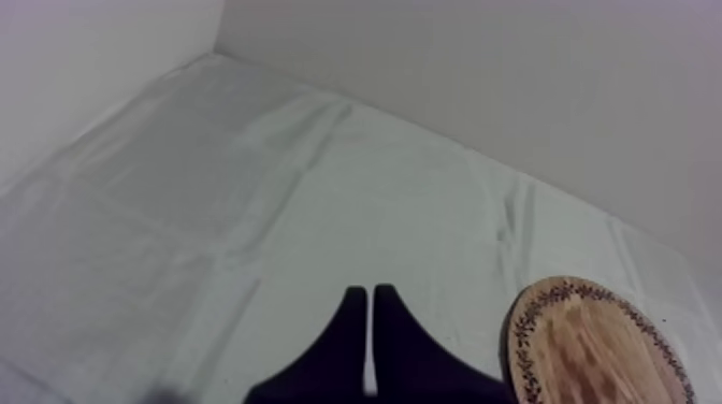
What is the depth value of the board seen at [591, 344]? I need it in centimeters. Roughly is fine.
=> 41 cm
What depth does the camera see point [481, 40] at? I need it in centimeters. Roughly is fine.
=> 59 cm
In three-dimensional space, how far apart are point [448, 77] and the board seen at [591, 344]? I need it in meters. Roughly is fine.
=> 0.45 m
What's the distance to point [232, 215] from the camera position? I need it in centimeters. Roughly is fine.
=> 39 cm
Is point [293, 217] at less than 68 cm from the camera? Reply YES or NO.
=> YES
